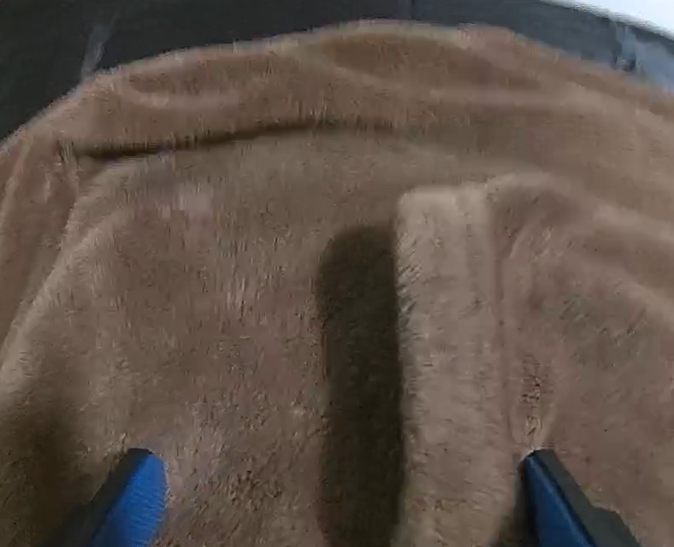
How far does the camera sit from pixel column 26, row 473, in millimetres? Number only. 109
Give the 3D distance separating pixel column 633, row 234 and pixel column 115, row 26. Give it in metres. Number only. 0.309
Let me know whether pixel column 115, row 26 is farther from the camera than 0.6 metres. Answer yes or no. No.
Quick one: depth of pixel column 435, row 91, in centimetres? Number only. 19.3
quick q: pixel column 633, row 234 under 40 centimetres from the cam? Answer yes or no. Yes.
